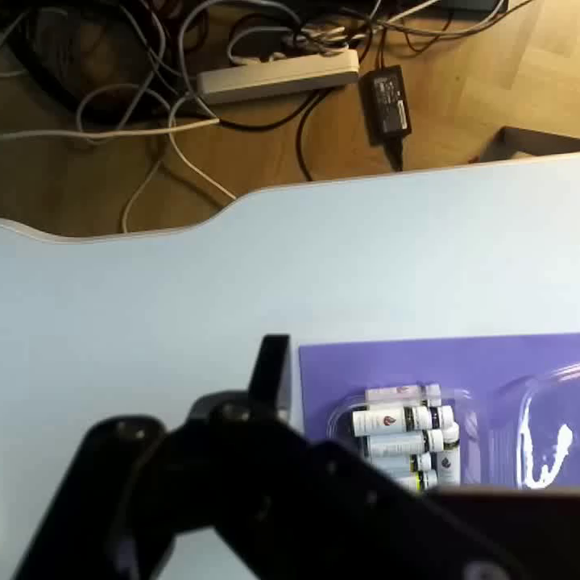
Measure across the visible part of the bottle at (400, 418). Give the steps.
Physical span ≈ 10.3 cm
Edges: (352, 423), (452, 414)
Span in the image = √((452 - 352)² + (423 - 414)²) = 100 px
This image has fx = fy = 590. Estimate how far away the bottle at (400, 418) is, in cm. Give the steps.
Distance = focal length × physical span / span in the image = 590 × 10.3 / 100 = 60.8 cm
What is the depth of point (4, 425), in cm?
62.3
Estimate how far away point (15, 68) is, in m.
1.193
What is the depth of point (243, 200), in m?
0.551
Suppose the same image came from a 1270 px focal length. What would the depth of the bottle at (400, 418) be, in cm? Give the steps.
Distance = focal length × physical span / span in the image = 1270 × 10.3 / 100 = 130.8 cm
